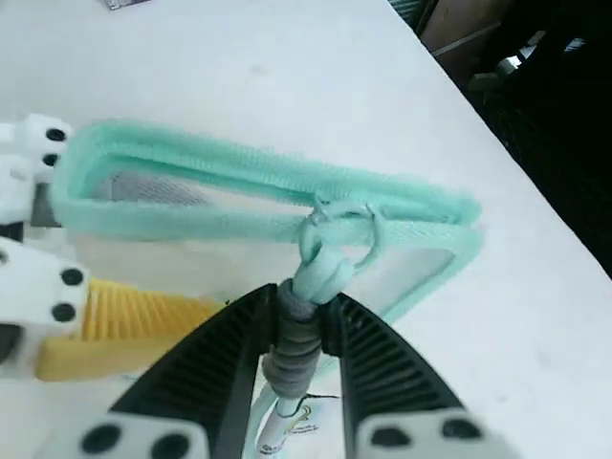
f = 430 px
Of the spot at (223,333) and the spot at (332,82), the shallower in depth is the spot at (223,333).
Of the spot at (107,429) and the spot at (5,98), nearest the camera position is the spot at (107,429).
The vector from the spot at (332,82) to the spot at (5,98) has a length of 11.0 in.
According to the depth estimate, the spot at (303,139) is 15.6 in from the camera.
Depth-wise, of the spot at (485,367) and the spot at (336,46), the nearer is the spot at (485,367).
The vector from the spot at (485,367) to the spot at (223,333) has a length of 12.0 in.
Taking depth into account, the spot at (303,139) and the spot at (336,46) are 5.3 in apart.
